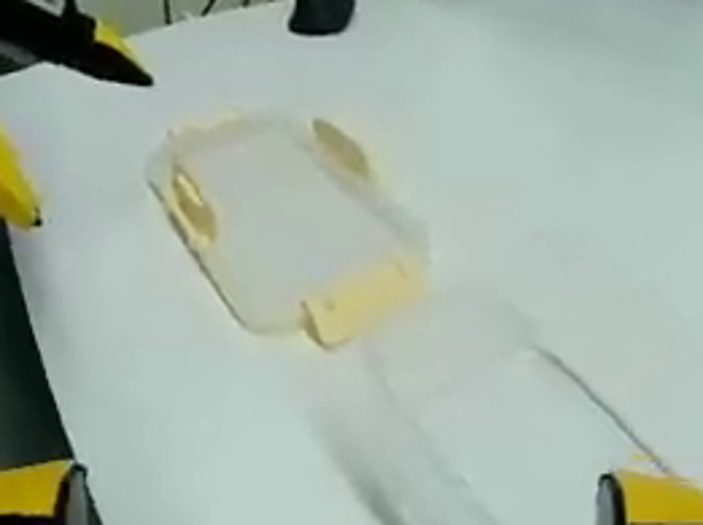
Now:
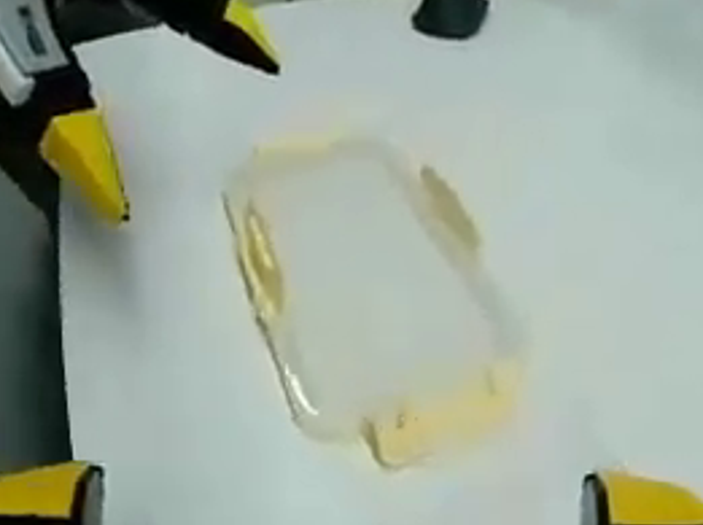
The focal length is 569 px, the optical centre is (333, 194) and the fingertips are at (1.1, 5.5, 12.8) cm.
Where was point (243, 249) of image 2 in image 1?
[172, 203]
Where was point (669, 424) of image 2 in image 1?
[568, 285]
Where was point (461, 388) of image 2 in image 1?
[376, 277]
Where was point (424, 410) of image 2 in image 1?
[348, 296]
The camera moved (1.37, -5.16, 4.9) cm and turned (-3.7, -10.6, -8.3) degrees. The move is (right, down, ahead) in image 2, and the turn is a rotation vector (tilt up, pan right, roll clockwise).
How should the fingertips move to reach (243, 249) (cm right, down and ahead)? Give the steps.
Same point in image 1: (172, 203)
Lens distortion: small
Without the rotation = (172, 203) rotated by (3.7, 10.6, 8.3) degrees = (284, 151)
Shift in y = 151 − 249 = -98 px
Pixels from centre = 151 − 194 = -43 px
Depth = (focal length × move down − pixels from centre × move ahead) / shift = (569 × (-5.16) − (-43) × 4.9) / (-98) = (-2936.04 − (-210.7)) / (-98) = -2725.34 / (-98) = 27.8 cm
Right of the camera = (x − centre x) × depth / focal length = (243 − 333) × 27.8 / 569 = -4.4 cm
Down from the camera = (y − centre y) × depth / focal length = (249 − 194) × 27.8 / 569 = 2.7 cm
From the fingertips = (right, down, depth) − fingertips = (-4.4, 2.7, 27.8) − (1.1, 5.5, 12.8) = (-5.5, -2.8, 15.0) cm
Is that point where the fingertips would close? no
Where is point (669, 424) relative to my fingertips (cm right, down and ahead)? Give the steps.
Same point in image 1: (568, 285)
Lens distortion: too large to triangulate
Estimated depth ≈ 20.3 cm
Right of the camera ≈ 14.8 cm
Down from the camera ≈ 10.1 cm
From the fingertips = (right, down, depth) − fingertips = (14.8, 10.1, 20.3) − (1.1, 5.5, 12.8) = (13.7, 4.6, 7.5) cm
Is that point where the fingertips would close? no
